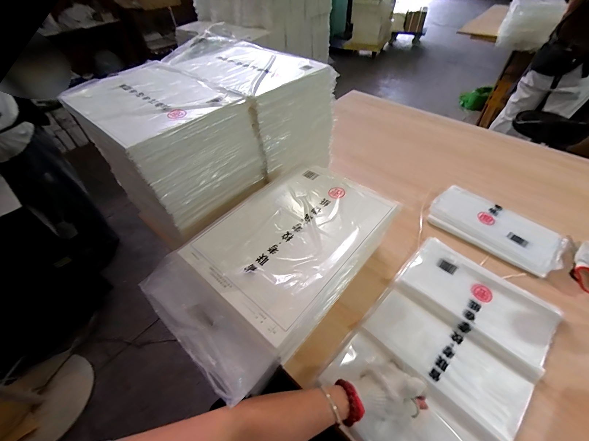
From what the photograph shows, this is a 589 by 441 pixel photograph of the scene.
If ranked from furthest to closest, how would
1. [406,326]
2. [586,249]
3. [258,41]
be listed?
[258,41]
[586,249]
[406,326]

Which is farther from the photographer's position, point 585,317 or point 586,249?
point 586,249

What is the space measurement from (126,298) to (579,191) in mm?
2073

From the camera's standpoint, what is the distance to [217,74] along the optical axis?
27.52 inches

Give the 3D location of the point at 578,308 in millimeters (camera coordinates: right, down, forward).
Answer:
(628, 194, 570)

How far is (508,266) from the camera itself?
0.648m

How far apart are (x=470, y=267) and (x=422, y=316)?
0.199m

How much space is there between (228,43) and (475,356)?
1096 millimetres

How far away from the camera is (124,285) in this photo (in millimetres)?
1560

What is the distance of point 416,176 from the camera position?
41.31 inches

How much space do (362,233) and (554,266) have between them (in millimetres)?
516

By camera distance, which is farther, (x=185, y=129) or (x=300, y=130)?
(x=300, y=130)

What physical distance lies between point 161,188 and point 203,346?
1.025 ft

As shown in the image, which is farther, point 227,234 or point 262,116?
point 262,116

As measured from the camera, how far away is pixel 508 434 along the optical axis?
428mm

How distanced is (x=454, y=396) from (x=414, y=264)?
27.8 centimetres

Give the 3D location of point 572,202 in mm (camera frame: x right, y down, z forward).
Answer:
(887, -58, 821)

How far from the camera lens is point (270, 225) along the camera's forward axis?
536 mm

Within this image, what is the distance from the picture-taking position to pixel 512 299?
22.82 inches

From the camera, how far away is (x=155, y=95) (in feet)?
1.965

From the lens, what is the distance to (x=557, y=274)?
0.616m

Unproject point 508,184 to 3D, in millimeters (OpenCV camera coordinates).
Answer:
(800, -134, 959)

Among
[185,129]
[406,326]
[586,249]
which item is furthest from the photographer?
[586,249]
